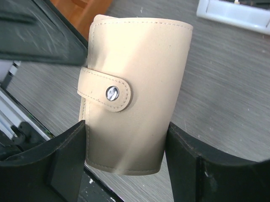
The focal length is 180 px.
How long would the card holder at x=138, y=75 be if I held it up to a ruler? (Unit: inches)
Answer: It's 4.1 in long.
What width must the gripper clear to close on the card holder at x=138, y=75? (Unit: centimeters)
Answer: roughly 7.0 cm
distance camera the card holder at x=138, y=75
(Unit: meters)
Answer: Depth: 0.115 m.
